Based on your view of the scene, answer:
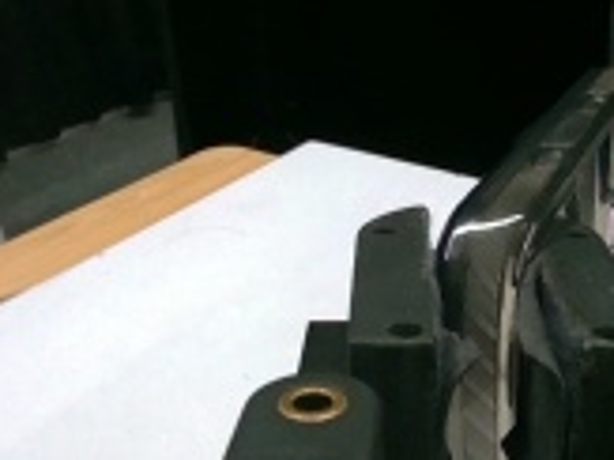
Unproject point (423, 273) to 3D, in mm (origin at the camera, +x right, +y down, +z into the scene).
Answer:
(14, 5, 96)

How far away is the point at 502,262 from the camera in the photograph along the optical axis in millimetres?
93

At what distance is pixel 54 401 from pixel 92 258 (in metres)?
0.133

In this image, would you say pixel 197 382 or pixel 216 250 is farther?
pixel 216 250

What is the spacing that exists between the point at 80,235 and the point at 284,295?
18.2 centimetres

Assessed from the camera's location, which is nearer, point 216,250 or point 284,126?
point 216,250

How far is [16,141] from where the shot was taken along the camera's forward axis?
2.378 meters

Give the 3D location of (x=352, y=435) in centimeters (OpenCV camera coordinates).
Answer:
(0.4, 1.8, 7.1)

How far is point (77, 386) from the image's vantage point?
15.15 inches

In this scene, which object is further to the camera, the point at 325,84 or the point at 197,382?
the point at 325,84

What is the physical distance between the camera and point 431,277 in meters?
0.096

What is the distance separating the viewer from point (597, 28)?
1.158 meters

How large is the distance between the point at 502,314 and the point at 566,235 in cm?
1.6

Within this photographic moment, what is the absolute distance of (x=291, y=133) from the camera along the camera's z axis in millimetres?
1612

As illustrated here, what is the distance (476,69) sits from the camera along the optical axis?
1.330m

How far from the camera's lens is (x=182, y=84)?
150.4 cm

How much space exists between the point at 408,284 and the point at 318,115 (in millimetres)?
1545
